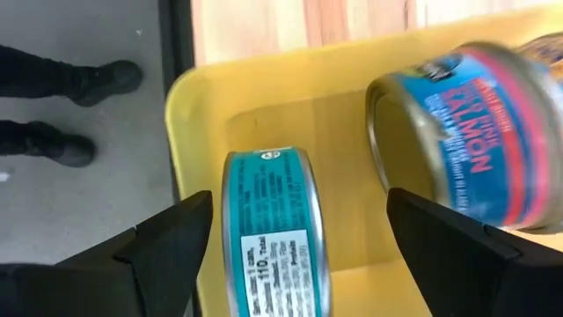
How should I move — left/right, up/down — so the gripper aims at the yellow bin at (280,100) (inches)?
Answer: 0.4 inches left, 1.0 inches up
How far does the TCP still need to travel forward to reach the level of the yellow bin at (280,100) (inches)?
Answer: 3.1 inches
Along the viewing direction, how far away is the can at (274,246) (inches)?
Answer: 3.6 inches
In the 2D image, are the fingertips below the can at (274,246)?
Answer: no
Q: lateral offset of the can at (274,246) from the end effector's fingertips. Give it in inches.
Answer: 0.5 inches left
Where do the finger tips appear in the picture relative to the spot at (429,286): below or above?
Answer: above
